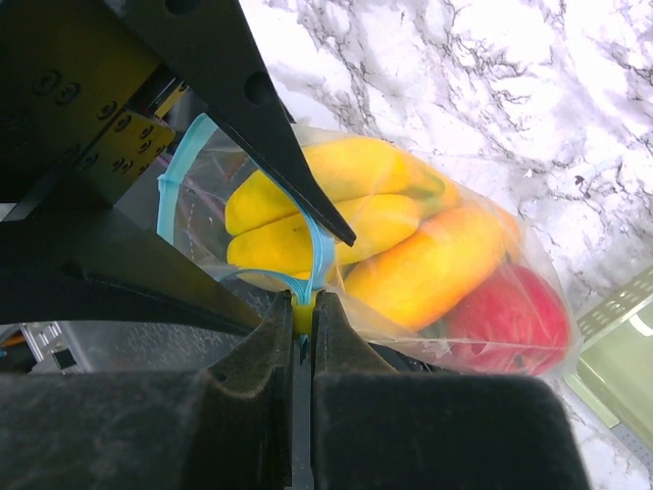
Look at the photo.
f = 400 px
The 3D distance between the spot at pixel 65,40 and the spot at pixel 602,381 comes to 0.489 m.
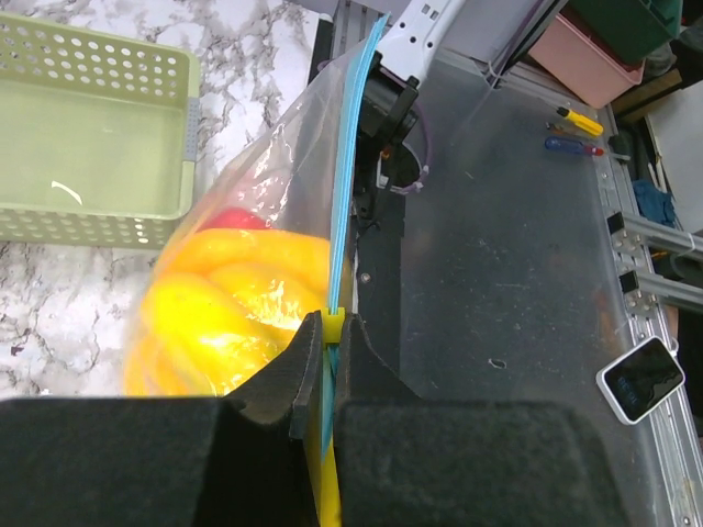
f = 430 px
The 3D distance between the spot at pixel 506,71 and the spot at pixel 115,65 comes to 0.641 m.
